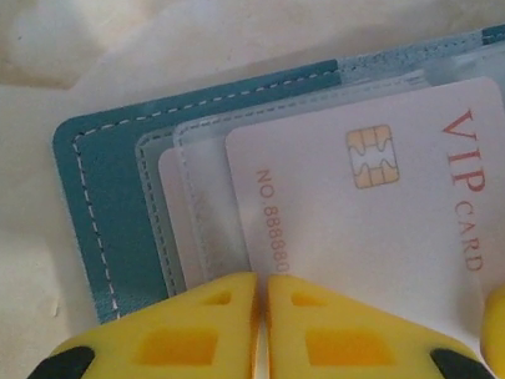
Should the camera swing right or left to bring the white VIP card @ (392, 190) toward the centre of the view? Answer: right
Splitting the photo down the middle, which half would be safe to throw away if the part of the teal card holder @ (110, 190) is needed, left or right? Answer: right
